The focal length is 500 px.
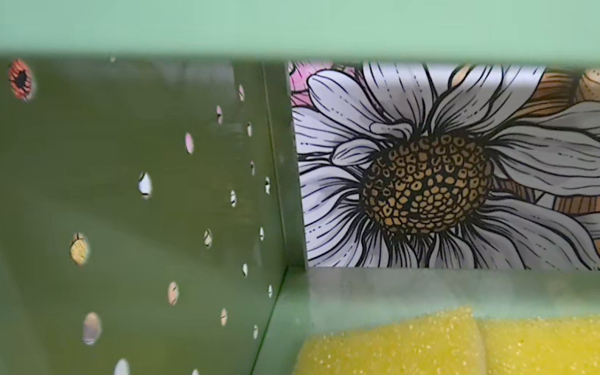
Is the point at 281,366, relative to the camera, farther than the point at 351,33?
Yes

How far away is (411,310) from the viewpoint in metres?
0.236

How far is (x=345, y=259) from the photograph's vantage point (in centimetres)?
42.1

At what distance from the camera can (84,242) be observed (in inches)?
4.27

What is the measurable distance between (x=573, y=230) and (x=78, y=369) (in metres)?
0.368

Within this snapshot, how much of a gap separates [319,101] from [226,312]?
0.219 meters

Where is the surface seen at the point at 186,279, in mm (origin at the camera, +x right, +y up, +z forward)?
(-32, -26, 154)

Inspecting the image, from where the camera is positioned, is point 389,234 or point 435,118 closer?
point 435,118

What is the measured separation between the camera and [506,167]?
0.359 meters

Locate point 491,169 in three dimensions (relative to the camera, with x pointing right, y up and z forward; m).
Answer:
(0.147, 0.012, 0.363)

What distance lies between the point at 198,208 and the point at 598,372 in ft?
0.494

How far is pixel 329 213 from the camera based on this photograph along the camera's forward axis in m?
0.408

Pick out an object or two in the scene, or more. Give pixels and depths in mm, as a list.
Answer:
- perforated side panel [144,262]: 132 mm

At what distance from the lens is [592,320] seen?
18.4 cm

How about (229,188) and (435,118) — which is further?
(435,118)

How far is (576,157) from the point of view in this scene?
1.128ft

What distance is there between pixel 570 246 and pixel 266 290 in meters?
0.270

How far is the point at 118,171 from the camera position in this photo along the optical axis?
0.401 feet
